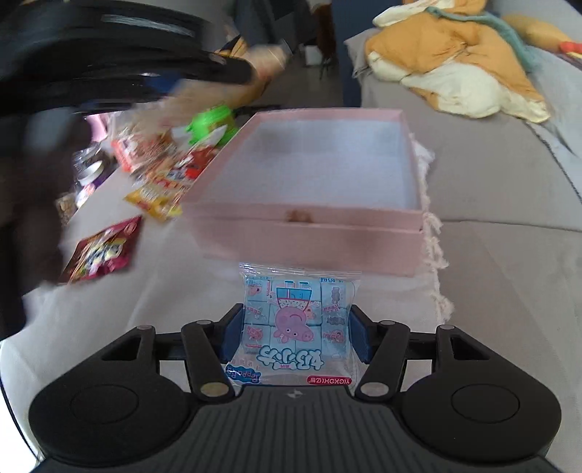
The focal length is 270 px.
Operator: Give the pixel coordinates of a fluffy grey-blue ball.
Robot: can't see any fluffy grey-blue ball
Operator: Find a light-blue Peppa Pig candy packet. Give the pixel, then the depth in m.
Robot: (297, 324), 0.119 metres
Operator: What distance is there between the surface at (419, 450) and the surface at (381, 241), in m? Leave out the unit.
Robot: 0.159
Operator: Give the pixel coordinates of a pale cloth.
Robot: (153, 291)
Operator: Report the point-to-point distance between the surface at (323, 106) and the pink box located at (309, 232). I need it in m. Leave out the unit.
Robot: 1.998
